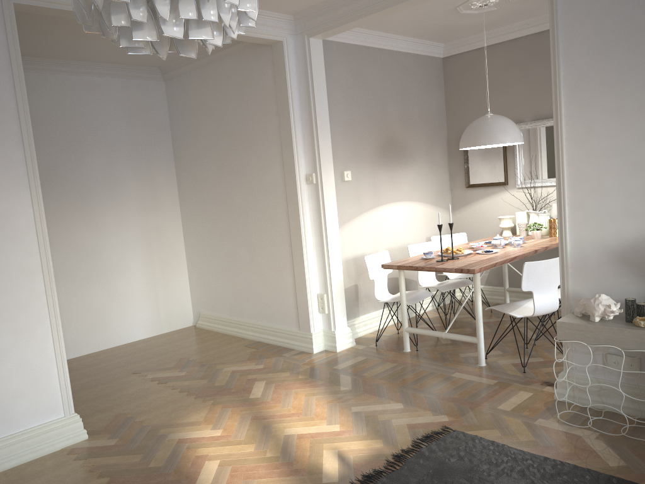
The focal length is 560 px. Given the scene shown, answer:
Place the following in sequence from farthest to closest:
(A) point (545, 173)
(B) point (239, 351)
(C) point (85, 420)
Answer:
(A) point (545, 173)
(B) point (239, 351)
(C) point (85, 420)

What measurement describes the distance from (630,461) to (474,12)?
3763mm

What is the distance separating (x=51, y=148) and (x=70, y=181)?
0.34m

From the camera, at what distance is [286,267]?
495 cm

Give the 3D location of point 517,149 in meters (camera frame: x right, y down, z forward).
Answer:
(1.95, -1.02, 5.58)

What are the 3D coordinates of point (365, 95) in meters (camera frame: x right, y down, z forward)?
(0.40, -1.45, 5.23)

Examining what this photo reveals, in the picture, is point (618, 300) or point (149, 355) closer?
point (618, 300)

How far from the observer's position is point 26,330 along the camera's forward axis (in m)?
3.26

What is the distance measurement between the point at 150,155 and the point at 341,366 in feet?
10.2

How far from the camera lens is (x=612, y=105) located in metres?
2.98

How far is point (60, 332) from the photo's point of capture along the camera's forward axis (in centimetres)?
339

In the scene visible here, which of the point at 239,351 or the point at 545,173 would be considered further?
the point at 545,173

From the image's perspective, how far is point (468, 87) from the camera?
5.90 metres

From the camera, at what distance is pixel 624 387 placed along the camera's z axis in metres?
3.13

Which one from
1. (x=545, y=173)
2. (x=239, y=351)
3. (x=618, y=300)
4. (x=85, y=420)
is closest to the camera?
(x=618, y=300)

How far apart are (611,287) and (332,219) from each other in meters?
2.28

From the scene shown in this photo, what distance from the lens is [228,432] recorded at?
3.38 meters

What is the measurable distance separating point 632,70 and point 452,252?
1896 millimetres

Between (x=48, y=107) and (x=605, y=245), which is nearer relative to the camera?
(x=605, y=245)

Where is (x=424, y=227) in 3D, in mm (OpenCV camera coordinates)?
(1077, -244, 5914)

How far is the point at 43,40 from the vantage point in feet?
14.8

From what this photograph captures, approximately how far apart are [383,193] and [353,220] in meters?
0.50

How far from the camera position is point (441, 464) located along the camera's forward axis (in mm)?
2758
